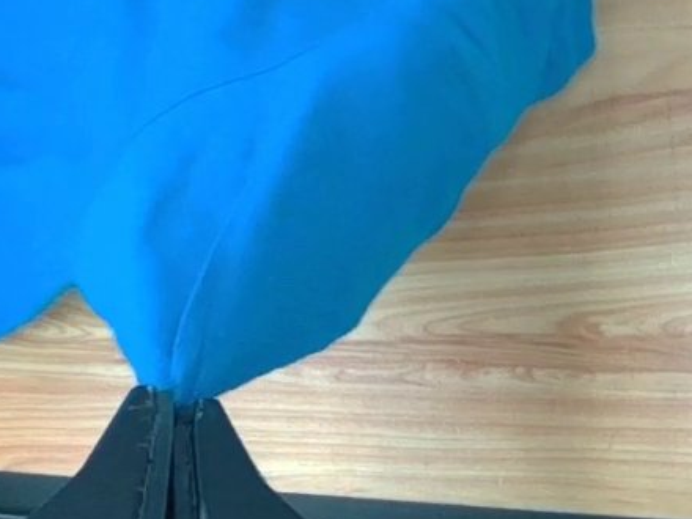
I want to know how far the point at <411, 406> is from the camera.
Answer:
44.9 centimeters
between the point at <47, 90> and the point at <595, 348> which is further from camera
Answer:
the point at <47, 90>
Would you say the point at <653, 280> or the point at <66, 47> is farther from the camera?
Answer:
the point at <66, 47>
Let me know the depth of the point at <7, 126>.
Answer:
50.8 centimeters
